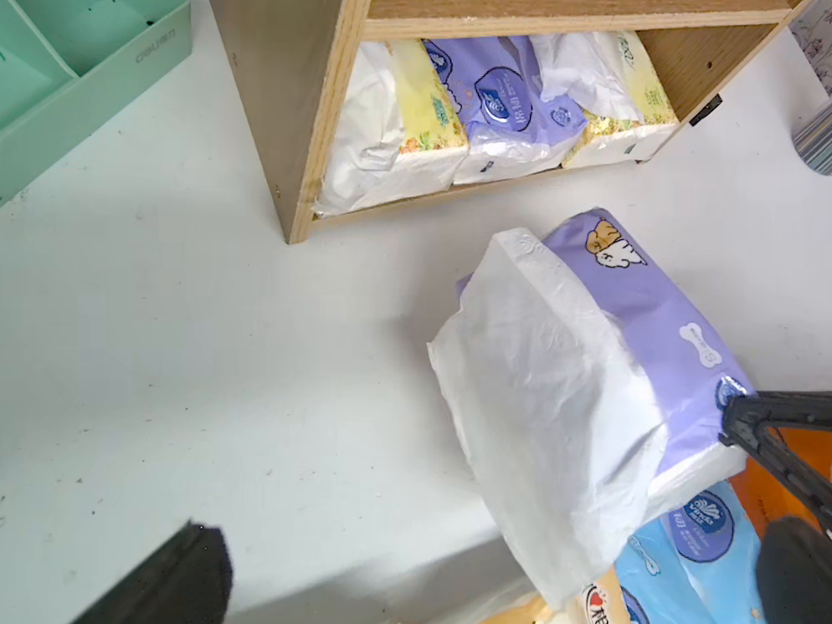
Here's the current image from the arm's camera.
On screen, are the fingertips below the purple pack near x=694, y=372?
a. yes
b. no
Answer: a. yes
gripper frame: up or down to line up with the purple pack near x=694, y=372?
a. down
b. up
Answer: a. down
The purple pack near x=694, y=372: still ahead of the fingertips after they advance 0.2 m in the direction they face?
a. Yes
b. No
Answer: b. No
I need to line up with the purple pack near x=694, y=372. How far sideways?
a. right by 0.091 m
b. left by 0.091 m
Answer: a. right by 0.091 m
